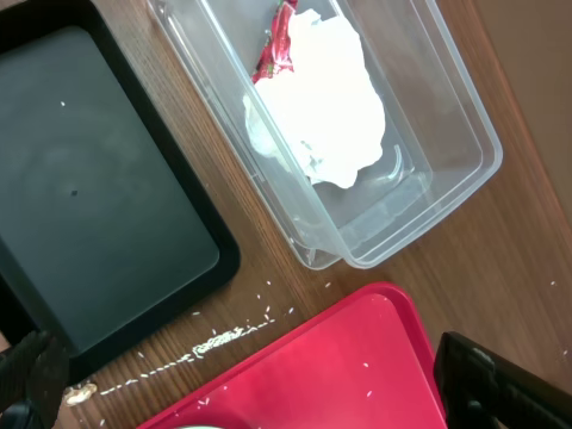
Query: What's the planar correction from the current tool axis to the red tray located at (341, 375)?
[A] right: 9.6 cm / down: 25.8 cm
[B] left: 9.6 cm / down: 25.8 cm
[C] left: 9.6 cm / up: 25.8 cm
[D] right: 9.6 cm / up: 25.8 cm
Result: A
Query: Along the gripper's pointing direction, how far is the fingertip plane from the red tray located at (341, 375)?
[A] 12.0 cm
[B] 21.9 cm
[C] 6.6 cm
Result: B
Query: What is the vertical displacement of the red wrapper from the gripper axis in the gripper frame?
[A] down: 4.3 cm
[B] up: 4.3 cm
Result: B
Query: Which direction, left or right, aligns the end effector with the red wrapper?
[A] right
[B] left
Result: A
